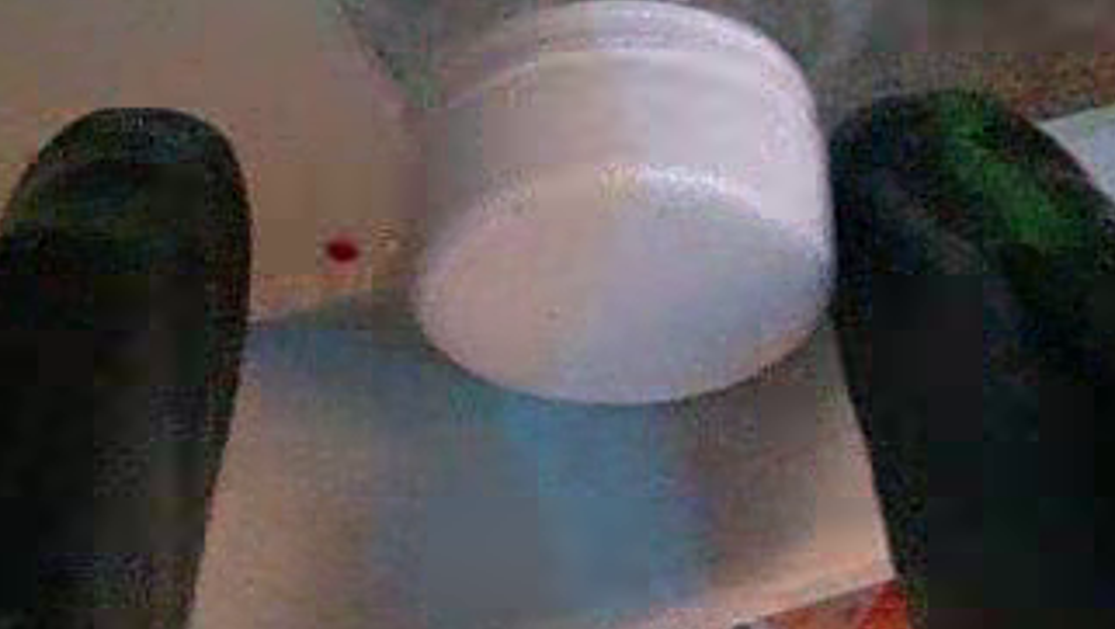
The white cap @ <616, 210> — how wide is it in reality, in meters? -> 0.026 m
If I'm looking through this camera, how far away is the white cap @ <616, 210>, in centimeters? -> 8.7 cm
